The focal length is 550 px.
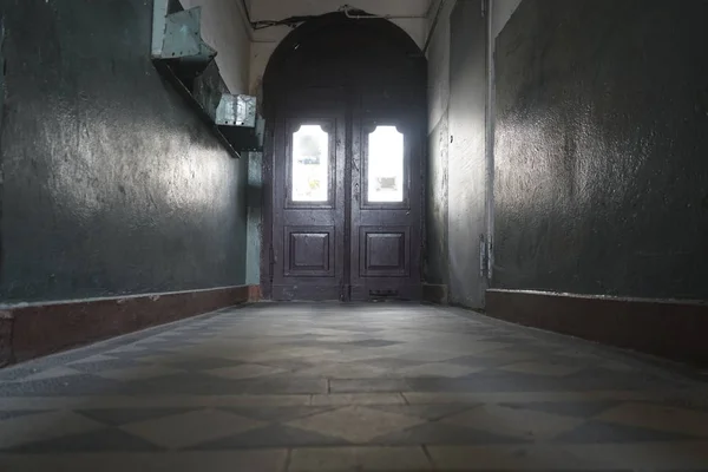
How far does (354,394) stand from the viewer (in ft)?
4.39

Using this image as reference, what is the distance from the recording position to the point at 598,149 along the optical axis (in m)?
2.32

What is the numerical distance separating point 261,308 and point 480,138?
7.67ft

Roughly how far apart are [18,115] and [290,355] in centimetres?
118

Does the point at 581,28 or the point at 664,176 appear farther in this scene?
the point at 581,28

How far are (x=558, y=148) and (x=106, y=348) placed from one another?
2.22 meters

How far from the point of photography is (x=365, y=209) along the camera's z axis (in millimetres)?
6605

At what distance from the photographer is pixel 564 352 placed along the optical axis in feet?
6.81

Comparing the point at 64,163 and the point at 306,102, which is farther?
the point at 306,102

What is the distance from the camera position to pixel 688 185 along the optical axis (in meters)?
1.76

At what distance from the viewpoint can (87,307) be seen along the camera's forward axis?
86.1 inches

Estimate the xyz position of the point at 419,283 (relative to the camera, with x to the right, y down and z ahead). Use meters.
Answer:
(0.78, 0.57, 6.57)

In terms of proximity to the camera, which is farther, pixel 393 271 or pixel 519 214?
pixel 393 271

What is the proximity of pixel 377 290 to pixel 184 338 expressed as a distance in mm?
4176

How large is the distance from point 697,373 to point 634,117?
0.95 meters

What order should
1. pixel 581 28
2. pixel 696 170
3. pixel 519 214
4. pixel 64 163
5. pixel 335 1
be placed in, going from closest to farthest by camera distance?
1. pixel 696 170
2. pixel 64 163
3. pixel 581 28
4. pixel 519 214
5. pixel 335 1

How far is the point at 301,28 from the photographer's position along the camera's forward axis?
21.7 feet

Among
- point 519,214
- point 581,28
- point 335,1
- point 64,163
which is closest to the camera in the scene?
point 64,163

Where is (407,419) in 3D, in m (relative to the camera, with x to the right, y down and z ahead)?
(0.11, 0.37, 1.12)

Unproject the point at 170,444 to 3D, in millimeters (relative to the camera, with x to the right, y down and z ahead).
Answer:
(-318, 360, 960)

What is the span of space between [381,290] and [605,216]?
4420mm

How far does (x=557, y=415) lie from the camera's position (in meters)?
1.15

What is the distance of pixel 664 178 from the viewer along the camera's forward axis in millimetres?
1876
